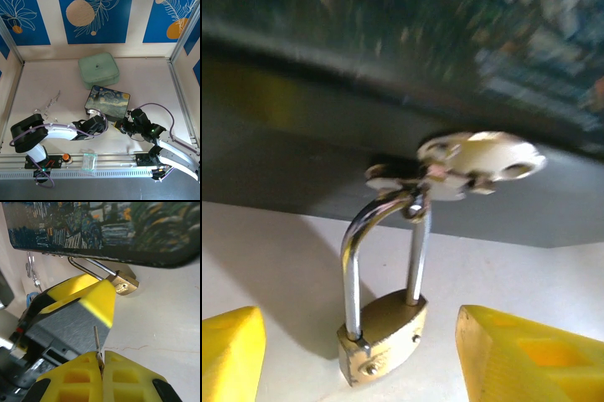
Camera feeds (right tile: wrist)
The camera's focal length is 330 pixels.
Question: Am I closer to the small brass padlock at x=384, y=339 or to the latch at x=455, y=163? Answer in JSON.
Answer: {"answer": "small brass padlock"}

